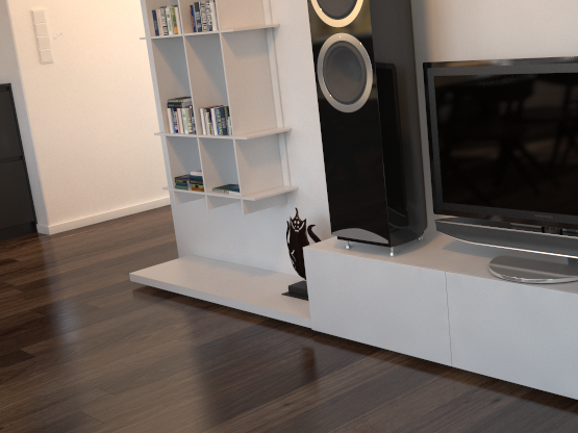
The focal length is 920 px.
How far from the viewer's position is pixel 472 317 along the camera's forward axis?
2680 millimetres

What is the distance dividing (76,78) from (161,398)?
3.13 metres

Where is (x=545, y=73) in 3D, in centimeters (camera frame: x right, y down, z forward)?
(70, -39, 251)

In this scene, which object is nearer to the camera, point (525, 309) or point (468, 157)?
point (525, 309)

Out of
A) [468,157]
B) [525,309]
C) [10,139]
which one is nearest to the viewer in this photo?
[525,309]

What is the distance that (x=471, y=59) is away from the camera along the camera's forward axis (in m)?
2.92

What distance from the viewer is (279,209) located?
3.83 m

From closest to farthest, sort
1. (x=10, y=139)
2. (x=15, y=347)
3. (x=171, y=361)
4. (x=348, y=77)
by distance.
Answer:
(x=348, y=77), (x=171, y=361), (x=15, y=347), (x=10, y=139)

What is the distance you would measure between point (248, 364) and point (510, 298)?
0.95 meters

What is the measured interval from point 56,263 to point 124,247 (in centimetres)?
38

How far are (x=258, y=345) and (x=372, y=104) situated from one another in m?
0.96

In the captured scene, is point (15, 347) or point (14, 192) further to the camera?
point (14, 192)

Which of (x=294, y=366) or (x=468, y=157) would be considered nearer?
(x=468, y=157)

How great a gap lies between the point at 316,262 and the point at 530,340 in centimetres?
88

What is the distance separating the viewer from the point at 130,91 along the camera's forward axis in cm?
580

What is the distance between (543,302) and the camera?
2.47 m

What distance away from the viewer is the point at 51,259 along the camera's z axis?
4887mm

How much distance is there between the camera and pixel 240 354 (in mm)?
3173

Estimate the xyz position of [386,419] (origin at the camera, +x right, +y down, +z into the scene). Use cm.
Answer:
(27, 57, 253)

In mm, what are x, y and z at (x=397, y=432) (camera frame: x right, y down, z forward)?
(292, 582, 2444)

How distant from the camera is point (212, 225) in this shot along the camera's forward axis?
4.22 metres

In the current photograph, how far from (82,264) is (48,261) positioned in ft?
0.84

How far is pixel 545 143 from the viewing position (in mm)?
2554
